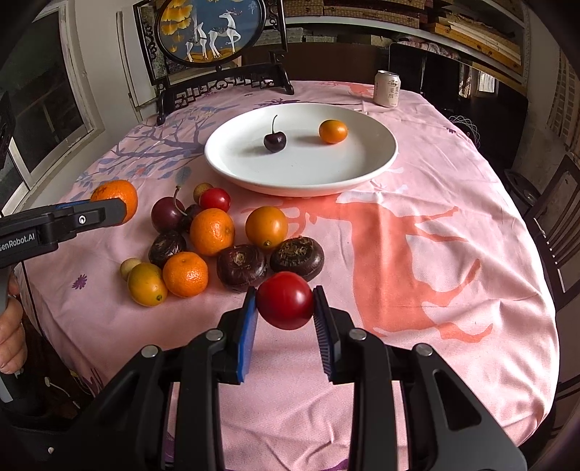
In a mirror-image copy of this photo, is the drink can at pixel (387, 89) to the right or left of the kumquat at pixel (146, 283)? left
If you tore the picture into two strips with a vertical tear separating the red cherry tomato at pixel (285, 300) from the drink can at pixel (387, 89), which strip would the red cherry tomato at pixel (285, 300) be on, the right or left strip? left
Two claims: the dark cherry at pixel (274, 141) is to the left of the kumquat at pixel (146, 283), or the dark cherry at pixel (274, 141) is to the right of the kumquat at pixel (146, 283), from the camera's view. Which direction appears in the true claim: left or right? right
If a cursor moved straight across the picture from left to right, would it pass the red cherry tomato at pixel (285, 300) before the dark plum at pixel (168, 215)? no
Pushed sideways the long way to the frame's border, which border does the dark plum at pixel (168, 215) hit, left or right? right
